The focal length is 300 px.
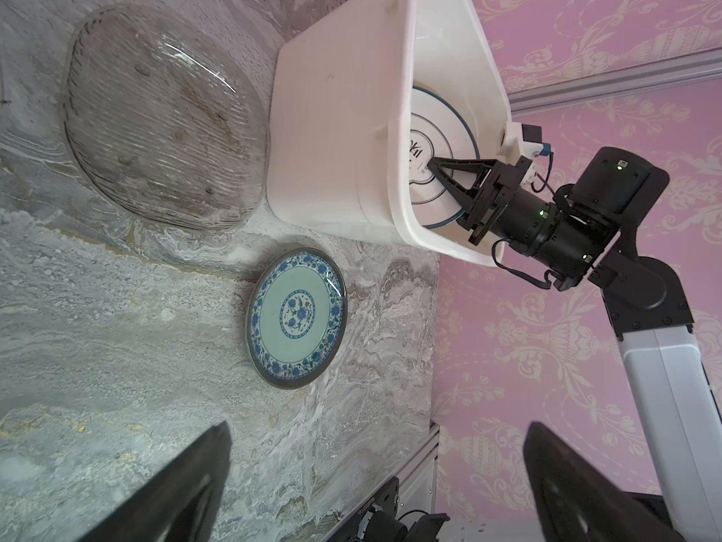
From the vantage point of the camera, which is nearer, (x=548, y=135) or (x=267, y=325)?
(x=267, y=325)

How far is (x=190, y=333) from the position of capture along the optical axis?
0.276 m

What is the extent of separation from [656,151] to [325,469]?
763 millimetres

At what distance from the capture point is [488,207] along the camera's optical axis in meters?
0.330

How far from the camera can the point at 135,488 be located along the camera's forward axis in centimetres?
25.1

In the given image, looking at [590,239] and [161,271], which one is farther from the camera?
[590,239]

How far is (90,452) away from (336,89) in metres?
0.315

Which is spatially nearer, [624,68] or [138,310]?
[138,310]

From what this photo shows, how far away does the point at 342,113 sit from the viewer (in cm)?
24.9

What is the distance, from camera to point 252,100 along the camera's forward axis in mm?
307

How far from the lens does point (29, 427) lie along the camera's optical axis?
20.3 centimetres

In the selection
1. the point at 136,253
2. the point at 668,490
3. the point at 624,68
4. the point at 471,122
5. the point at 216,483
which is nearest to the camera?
the point at 216,483

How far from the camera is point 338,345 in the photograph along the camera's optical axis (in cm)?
40.9

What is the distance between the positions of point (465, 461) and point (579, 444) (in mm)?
252

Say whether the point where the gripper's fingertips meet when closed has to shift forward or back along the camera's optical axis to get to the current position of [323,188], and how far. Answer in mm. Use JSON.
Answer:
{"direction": "forward", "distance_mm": 172}

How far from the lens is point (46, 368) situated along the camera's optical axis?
8.14 inches

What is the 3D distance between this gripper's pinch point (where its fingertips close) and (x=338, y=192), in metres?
0.198

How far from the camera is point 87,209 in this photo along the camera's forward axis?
0.714 ft

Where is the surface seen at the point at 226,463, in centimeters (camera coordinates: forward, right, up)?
(9.8, -4.1, -5.6)

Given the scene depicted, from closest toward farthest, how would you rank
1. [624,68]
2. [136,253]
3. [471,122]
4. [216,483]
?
[216,483] → [136,253] → [471,122] → [624,68]

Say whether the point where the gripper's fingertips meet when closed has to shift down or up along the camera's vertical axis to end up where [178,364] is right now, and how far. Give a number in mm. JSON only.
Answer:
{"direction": "down", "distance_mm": 25}

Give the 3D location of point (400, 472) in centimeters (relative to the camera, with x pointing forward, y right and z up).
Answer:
(60.6, 8.0, -37.2)

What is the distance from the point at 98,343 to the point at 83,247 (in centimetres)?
6.4

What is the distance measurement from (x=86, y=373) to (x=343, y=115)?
25.7 cm

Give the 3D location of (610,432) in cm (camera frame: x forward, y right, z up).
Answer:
(56.5, 48.4, -29.1)

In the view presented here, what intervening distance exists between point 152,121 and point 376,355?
411 mm

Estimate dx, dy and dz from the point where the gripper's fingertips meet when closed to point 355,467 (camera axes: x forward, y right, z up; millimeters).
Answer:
(392, -12, -240)
